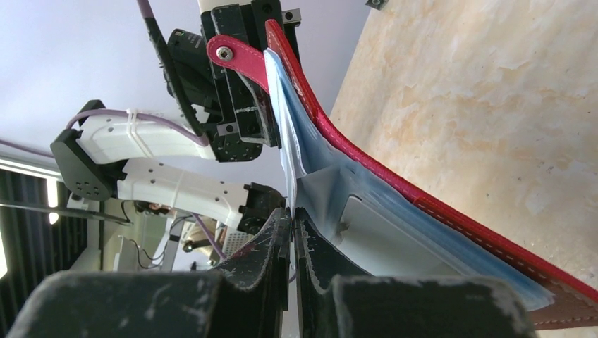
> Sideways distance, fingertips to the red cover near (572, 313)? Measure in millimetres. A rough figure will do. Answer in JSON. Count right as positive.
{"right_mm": 93}
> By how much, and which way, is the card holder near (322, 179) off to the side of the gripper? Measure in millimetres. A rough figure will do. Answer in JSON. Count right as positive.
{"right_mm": 14}
